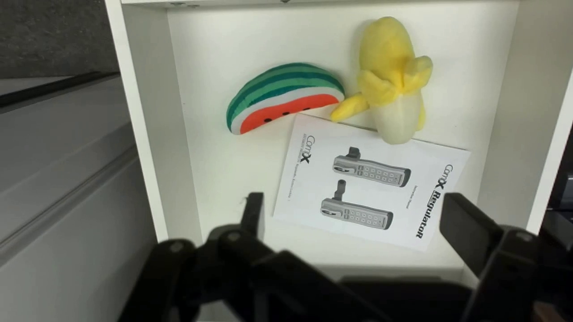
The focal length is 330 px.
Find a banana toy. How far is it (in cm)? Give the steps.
Pixel: (389, 80)
Edge pixels: (375, 125), (409, 36)
Apparent span = √((409 − 375)² + (125 − 36)²) = 95 px
Real span ≈ 9.2 cm
Distance = focal length × real span ÷ apparent span = 330 × 9.2 ÷ 95 = 32.0 cm
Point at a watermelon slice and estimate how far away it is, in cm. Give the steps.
Pixel: (287, 95)
Edge pixels: (226, 111), (334, 75)
Apparent span = √((334 − 226)² + (111 − 75)²) = 114 px
Real span ≈ 12.1 cm
Distance = focal length × real span ÷ apparent span = 330 × 12.1 ÷ 114 = 35.0 cm
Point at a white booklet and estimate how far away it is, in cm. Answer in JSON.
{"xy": [371, 183], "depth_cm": 41.8}
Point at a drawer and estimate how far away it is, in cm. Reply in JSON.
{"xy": [233, 178], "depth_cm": 43.2}
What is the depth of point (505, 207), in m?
0.362
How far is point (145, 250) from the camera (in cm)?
55.3
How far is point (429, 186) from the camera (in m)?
0.415
